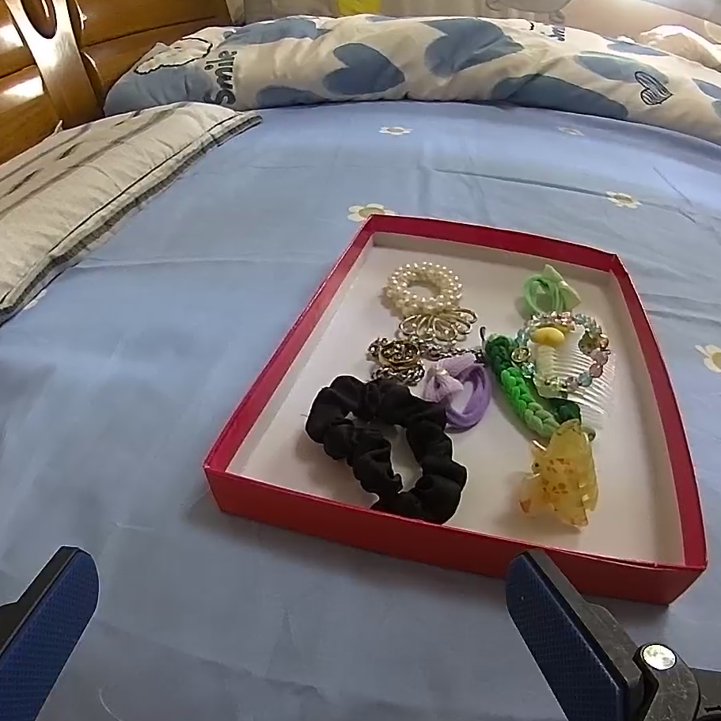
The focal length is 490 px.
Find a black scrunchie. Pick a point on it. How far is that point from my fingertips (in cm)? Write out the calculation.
Where the fingertips would meet: at (302, 541), depth ≈ 13.1 cm
Black scrunchie: at (348, 440), depth ≈ 21.2 cm
Forward = object depth - fingertip depth = 21.2 - 13.1 = 8.1 cm
Right of the fingertips ≈ 2.0 cm
Down from the fingertips ≈ -2.3 cm
Straight-line distance = √(forward² + right² + down²) = √(8.1² + 2.0² + (-2.3)²) = 8.7 cm
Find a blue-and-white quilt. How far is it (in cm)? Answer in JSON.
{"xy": [286, 62], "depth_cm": 74.7}
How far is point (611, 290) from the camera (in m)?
0.32
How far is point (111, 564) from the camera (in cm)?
19.9
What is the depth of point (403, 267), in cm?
34.0
